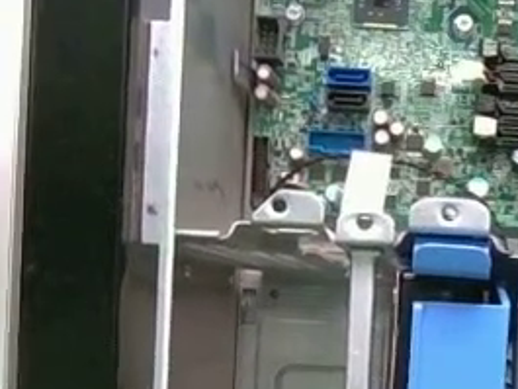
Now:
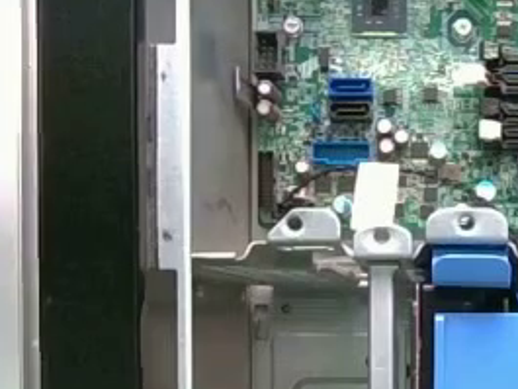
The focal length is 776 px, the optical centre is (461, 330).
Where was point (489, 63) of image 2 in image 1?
[488, 60]
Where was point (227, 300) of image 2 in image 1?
[215, 282]
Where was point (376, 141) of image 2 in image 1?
[371, 132]
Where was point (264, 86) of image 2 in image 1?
[263, 71]
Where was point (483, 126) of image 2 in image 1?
[479, 122]
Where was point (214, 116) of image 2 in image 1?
[210, 97]
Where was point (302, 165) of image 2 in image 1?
[296, 151]
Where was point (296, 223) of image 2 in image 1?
[280, 205]
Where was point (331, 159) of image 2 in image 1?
[326, 147]
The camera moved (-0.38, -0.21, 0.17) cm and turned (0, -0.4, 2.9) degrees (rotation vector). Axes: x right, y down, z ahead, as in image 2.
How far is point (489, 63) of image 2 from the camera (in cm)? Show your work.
In image 1: (488, 60)
Lens distortion: small
With the camera's turn undone = (488, 60) rotated by (0, 0.4, -2.9) degrees = (480, 59)
Shift in x = 480 - 489 = -9 px, too small to triangulate
Depth ≈ 29.4 cm
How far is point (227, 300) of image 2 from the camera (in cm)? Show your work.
In image 1: (215, 282)
Lens distortion: small
With the camera's turn undone = (215, 282) rotated by (0, 0.4, -2.9) degrees = (219, 294)
Shift in x = 219 - 227 = -8 px, too small to triangulate
Depth ≈ 27.8 cm
